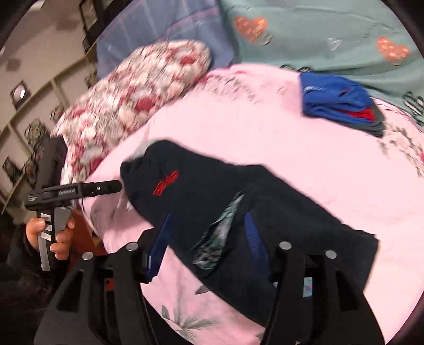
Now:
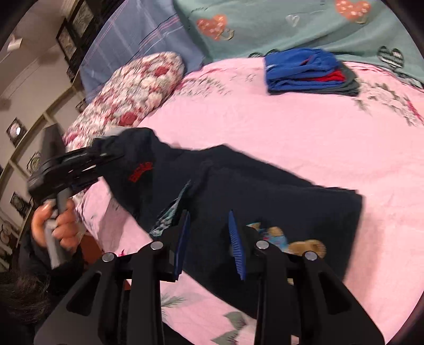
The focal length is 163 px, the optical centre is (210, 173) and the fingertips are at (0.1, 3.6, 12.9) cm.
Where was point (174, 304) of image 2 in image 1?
[204, 327]
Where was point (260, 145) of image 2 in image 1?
[293, 170]
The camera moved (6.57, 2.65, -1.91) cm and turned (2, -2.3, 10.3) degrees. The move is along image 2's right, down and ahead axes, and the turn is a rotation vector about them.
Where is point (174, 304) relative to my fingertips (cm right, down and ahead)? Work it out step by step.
Same point in image 1: (204, 327)
Lens distortion: too large to triangulate
Depth by eye ~ 13.4 cm
Right of the camera ~ -3.9 cm
Down from the camera ~ 14.6 cm
Offset = (right, down, depth) - fingertips = (-3.9, 14.6, 13.4) - (0.1, 3.6, 12.9) = (-4.0, 11.0, 0.5) cm
Between the fingers? no
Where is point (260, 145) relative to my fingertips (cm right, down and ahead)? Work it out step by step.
Same point in image 1: (293, 170)
Lens distortion: too large to triangulate
Depth by eye ~ 26.6 cm
Right of the camera ~ 8.6 cm
Down from the camera ~ -4.7 cm
Offset = (right, down, depth) - fingertips = (8.6, -4.7, 26.6) - (0.1, 3.6, 12.9) = (8.5, -8.3, 13.7) cm
Between the fingers? no
